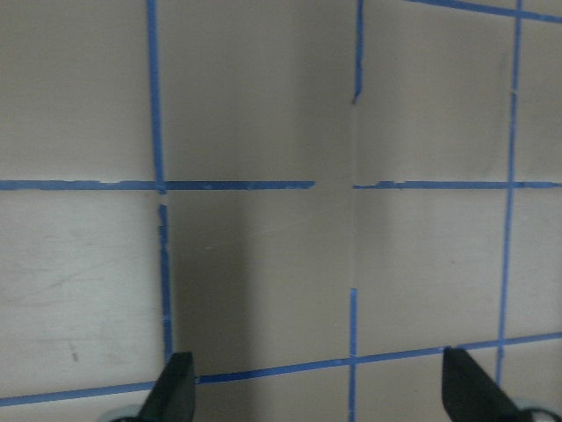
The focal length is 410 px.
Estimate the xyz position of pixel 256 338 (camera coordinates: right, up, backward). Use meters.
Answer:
(-0.034, -0.161, -0.519)

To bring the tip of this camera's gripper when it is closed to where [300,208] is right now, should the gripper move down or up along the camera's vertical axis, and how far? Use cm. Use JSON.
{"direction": "up", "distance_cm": 6.2}

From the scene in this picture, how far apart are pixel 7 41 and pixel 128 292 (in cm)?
28.9

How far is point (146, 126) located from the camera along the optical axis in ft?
1.49

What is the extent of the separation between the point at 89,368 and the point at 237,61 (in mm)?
393

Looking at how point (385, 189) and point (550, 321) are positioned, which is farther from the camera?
point (550, 321)

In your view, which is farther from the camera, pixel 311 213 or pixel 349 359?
pixel 349 359

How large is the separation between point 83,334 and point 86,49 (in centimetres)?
31.3

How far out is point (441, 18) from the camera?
1.748 feet

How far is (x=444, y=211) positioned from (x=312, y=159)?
20.9 centimetres

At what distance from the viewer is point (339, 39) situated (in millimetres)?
500

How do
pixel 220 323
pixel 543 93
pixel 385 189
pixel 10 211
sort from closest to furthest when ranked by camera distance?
1. pixel 10 211
2. pixel 220 323
3. pixel 385 189
4. pixel 543 93

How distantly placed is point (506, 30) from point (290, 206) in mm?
390

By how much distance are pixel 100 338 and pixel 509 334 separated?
58.4 centimetres

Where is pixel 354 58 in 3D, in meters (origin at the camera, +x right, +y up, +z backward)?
(0.088, 0.192, -0.508)

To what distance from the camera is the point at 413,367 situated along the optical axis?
1.928 ft

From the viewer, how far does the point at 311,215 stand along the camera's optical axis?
1.701 feet

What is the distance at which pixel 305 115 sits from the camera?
1.642ft

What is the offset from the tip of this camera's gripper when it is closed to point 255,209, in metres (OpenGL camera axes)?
(-0.046, 0.061, -0.338)

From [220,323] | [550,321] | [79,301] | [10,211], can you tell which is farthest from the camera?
[550,321]

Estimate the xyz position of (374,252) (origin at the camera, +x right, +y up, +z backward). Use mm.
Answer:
(123, -54, -549)

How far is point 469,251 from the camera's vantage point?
0.59 m

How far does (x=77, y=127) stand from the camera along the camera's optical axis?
1.428 ft

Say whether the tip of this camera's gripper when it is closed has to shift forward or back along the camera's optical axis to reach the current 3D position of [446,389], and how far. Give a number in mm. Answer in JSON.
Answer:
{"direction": "back", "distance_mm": 18}

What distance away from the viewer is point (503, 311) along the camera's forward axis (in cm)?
61.9

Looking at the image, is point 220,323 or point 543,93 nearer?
point 220,323

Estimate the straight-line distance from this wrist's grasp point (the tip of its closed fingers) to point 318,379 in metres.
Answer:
0.42
